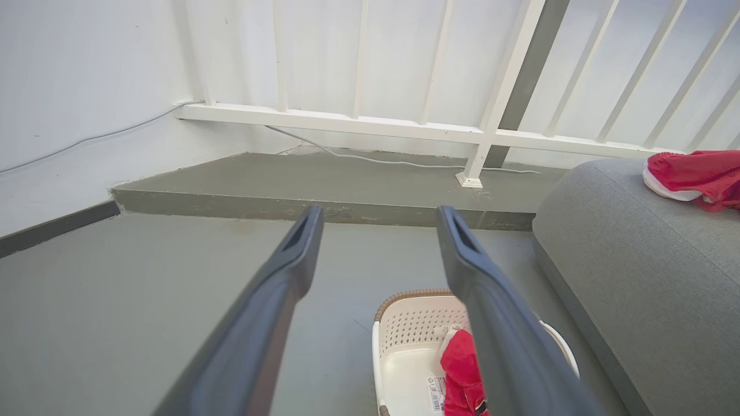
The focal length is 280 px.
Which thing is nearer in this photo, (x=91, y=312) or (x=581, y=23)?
(x=91, y=312)

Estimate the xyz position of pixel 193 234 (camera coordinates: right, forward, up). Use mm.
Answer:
(-449, 716, -93)

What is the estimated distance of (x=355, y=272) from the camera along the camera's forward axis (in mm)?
677

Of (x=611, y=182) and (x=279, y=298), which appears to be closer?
(x=279, y=298)

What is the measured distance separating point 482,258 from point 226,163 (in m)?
0.917

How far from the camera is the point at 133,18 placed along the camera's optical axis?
0.563 m

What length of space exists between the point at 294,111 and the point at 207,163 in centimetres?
32.4

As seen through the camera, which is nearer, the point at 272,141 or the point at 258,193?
the point at 258,193

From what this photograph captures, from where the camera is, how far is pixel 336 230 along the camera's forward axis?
785 mm

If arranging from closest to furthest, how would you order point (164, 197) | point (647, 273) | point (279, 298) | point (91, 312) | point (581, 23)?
point (279, 298)
point (647, 273)
point (91, 312)
point (164, 197)
point (581, 23)

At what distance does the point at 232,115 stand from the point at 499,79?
713mm

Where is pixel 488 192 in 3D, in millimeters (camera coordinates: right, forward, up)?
(381, 893, 17)

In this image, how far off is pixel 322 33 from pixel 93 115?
62.6 centimetres

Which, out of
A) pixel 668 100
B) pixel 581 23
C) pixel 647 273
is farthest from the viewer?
pixel 668 100

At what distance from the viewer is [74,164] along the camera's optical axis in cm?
61.4

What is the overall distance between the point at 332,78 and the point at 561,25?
0.736 meters

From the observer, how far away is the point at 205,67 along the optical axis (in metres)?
0.680

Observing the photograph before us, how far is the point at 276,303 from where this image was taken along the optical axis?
0.072 metres

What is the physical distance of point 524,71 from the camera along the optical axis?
0.896 meters

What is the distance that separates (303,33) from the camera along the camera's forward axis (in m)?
0.850

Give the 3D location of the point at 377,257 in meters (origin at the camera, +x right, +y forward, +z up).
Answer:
(0.024, 0.723, -0.152)

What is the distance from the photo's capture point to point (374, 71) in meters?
0.931

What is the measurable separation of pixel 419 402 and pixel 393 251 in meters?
0.344
